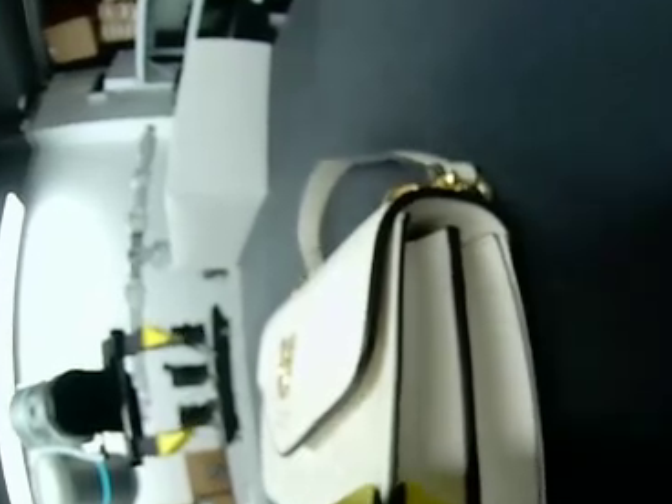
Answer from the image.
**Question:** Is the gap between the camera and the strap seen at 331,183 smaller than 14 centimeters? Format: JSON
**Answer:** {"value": false}

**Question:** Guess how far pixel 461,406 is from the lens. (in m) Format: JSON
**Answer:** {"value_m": 0.107}

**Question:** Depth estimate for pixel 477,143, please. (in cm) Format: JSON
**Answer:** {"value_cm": 14.8}

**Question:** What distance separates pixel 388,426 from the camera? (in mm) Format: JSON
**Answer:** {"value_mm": 99}

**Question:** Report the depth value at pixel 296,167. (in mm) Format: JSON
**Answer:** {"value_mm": 402}

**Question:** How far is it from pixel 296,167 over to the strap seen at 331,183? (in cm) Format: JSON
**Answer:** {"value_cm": 11.5}

